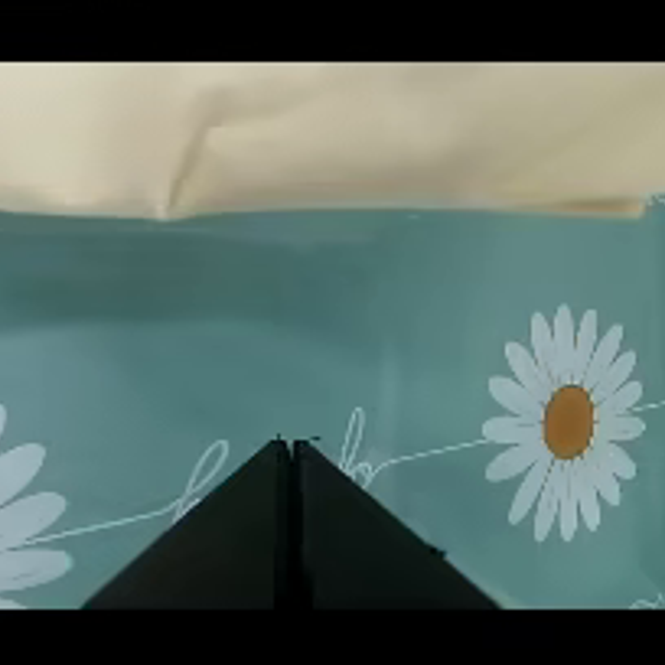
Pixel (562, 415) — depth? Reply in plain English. Approximately 39.5cm.
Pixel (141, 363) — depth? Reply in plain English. Approximately 27.8cm.
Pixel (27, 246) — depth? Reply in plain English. Approximately 25.6cm.
